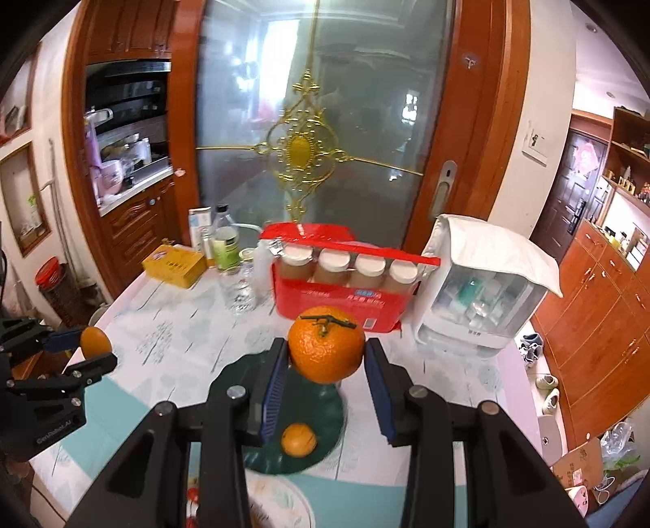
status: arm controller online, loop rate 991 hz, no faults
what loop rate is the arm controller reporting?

the arm controller is reporting a loop rate of 991 hz.

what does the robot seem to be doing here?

picking or placing an orange fruit

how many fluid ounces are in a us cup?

8 fluid ounces

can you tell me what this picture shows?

a robot gripper is in front of an orange fruit over a cluttered table, with a dark green plate, a red package of jars and a glass-paned wooden door behind.

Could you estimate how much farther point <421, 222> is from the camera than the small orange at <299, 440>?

10.3 inches

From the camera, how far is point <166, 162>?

53.8 inches

